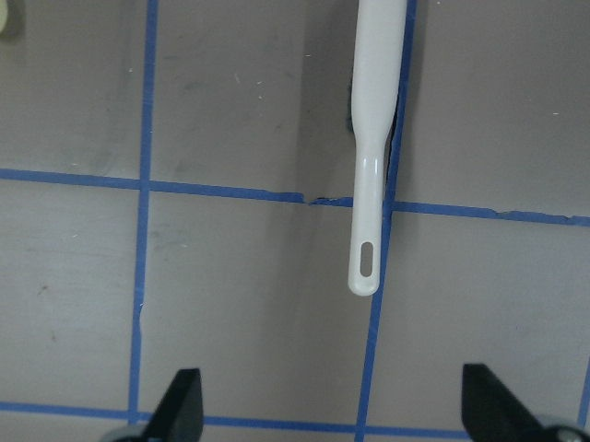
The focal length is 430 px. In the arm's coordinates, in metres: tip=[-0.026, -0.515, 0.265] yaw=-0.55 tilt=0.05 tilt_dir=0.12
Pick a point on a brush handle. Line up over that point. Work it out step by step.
Brush handle: at (382, 17)
Where the gripper would land: (300, 261)
Error right in the picture ≈ 0.069 m
Error up in the picture ≈ 0.207 m
Picture right, in the arm's axes = (cos(yaw), sin(yaw)) = (cos(-0.55), sin(-0.55)) = (0.853, -0.523)
Picture up, in the arm's axes = (-sin(yaw), cos(yaw)) = (0.523, 0.853)
Move = error right · picture right + error up · picture up = 0.069 · (0.853, -0.523) + 0.207 · (0.523, 0.853) = (0.167, 0.140) m
New position = tip + move = (-0.026, -0.515) + (0.167, 0.140) = (0.141, -0.375) m
Distance to move = √(0.167² + 0.140²) = 0.218 m
Lined up before the move (within 0.02 m)? 0.218 ≥ 0.02, so no
